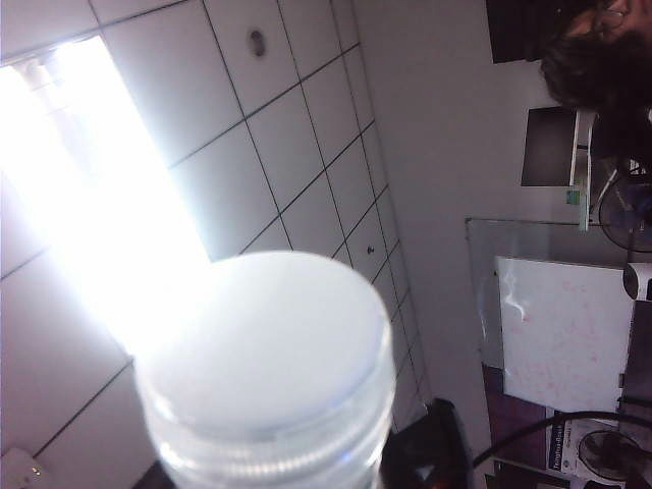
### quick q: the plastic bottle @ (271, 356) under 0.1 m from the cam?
Yes.

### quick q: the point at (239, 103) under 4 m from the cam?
Yes.

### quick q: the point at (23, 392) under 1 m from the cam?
No.

